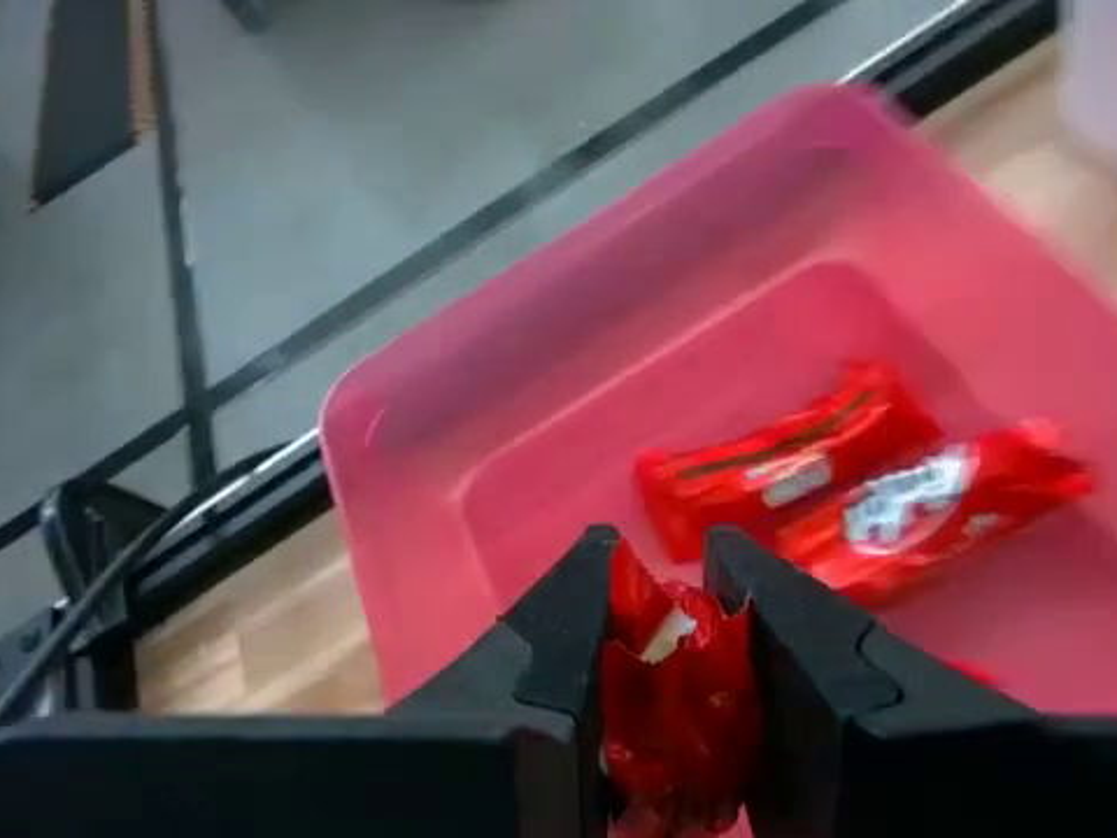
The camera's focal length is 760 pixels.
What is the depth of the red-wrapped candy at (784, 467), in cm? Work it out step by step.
Actual size ≈ 8.4 cm
Edges: (653, 524), (921, 409)
Size in pixels = √((921 − 653)² + (524 − 409)²) = 292 px
Depth = focal length × actual size / size in pixels = 760 × 8.4 / 292 = 21.9 cm
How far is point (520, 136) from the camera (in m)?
1.708
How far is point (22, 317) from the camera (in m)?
2.113
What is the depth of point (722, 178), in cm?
22.2
